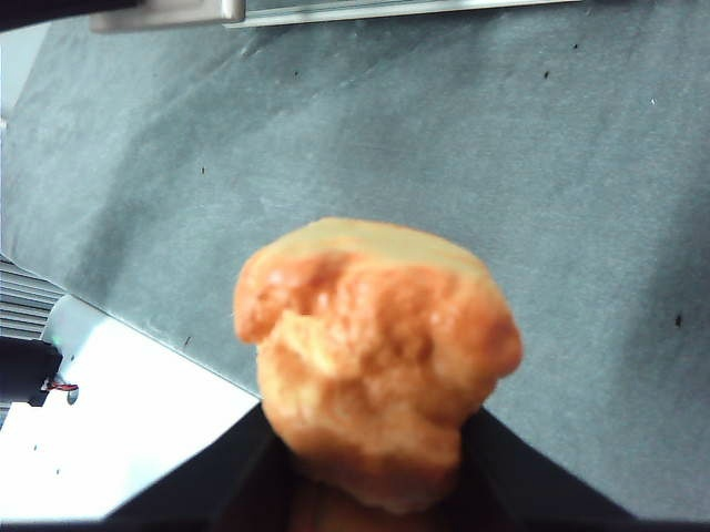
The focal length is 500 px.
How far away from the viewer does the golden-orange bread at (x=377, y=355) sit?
I'd estimate 7.7 cm.

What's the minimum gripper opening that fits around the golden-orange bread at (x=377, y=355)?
Around 4.7 cm, I'd say.

